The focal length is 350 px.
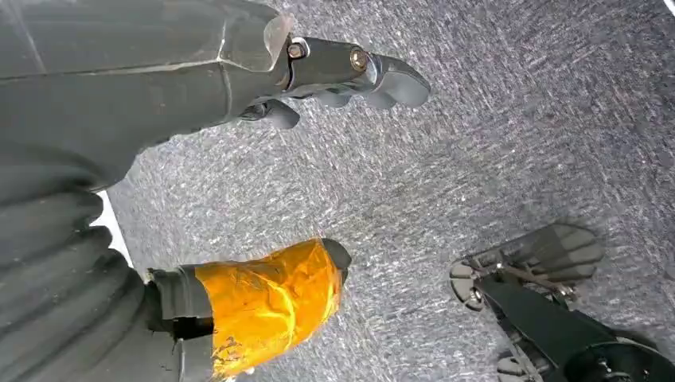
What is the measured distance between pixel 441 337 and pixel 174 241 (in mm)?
783

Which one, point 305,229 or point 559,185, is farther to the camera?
point 305,229

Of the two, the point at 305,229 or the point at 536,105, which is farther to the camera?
the point at 305,229

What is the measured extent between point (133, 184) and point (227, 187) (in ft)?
1.420

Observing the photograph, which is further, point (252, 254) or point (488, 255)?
point (252, 254)

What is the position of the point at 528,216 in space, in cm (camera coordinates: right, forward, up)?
(28.7, 51.5, -3.5)

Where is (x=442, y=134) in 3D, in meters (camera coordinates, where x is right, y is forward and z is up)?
(0.173, 0.563, 0.094)

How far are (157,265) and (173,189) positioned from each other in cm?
29.4

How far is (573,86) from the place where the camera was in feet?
1.513

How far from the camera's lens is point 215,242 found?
35.98 inches

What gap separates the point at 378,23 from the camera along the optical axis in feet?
1.922

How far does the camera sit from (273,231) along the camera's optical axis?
0.796 m

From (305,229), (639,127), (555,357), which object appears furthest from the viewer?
(305,229)

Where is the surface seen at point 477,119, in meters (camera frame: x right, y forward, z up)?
(0.218, 0.531, 0.113)

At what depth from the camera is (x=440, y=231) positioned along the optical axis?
0.591m

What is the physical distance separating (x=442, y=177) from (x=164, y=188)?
0.790 meters

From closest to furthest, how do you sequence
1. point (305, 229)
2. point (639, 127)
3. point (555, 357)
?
point (555, 357) < point (639, 127) < point (305, 229)

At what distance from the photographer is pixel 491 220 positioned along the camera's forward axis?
0.544m

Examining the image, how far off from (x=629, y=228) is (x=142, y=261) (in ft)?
4.093

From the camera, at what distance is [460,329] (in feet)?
1.974

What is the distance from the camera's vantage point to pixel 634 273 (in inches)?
17.97

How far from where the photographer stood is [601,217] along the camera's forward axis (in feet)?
1.531

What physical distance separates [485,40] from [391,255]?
0.389m
